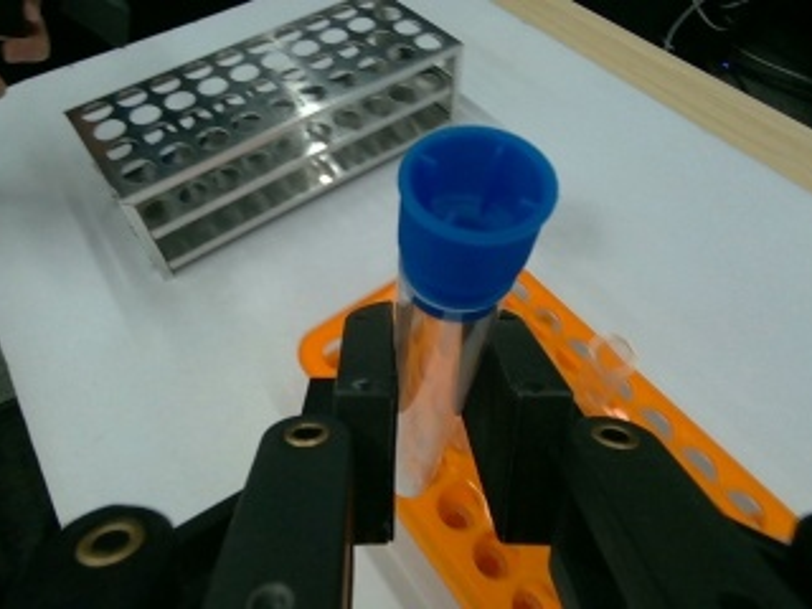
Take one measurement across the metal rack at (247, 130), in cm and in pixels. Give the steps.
Real size ≈ 11.5 cm
Edges: (244, 42), (321, 190)
Size in the image = √((321 - 244)² + (190 - 42)²) = 167 px
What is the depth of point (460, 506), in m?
0.226
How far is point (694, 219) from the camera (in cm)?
37.1
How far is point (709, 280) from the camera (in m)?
0.341
